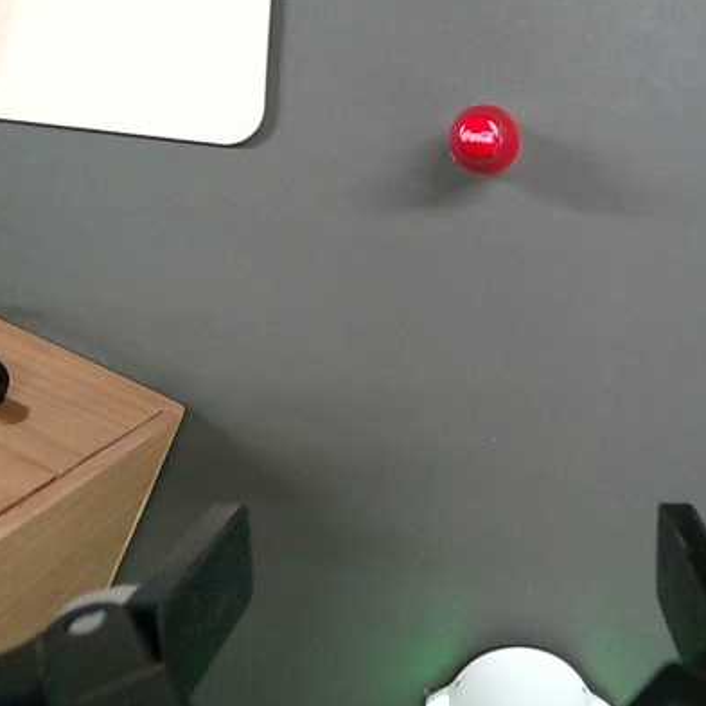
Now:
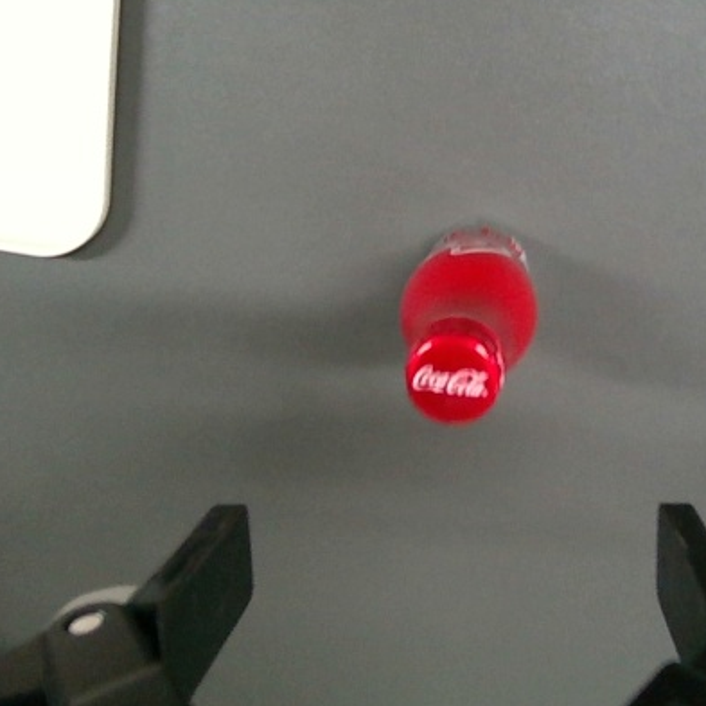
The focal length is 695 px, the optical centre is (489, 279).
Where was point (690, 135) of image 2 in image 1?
[612, 60]
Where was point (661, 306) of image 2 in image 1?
[599, 164]
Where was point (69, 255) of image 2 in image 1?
[238, 145]
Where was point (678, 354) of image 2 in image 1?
[610, 194]
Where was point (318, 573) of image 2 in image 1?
[392, 343]
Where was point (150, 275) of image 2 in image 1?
[289, 154]
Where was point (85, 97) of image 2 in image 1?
[251, 47]
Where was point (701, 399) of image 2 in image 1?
[626, 222]
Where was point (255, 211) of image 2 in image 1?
[354, 113]
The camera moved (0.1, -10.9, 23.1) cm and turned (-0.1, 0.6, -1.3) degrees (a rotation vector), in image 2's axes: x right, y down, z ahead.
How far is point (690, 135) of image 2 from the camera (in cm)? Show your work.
In image 1: (612, 60)
Lens distortion: small
Without the rotation = (612, 60) rotated by (0.1, -0.6, 1.3) degrees = (610, 62)
Shift in x = 610 - 690 = -80 px
Pixels from centre = 610 - 489 = 121 px
Depth = (focal length * move right - pixels from centre * move ahead) / shift = (695 * 0.1 - 121 * 23.1) / (-80) = (69.5 - 2795.1) / (-80) = -2725.6 / (-80) = 34.1 cm
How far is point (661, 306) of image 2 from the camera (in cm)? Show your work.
In image 1: (599, 164)
Lens distortion: small
Without the rotation = (599, 164) rotated by (0.1, -0.6, 1.3) degrees = (594, 165)
Shift in y = 165 - 306 = -141 px
Pixels from centre = 165 - 279 = -114 px
Depth = (focal length * move down - pixels from centre * move ahead) / shift = (695 * (-10.9) - (-114) * 23.1) / (-141) = (-7575.5 - (-2633.4)) / (-141) = -4942.1 / (-141) = 35.1 cm
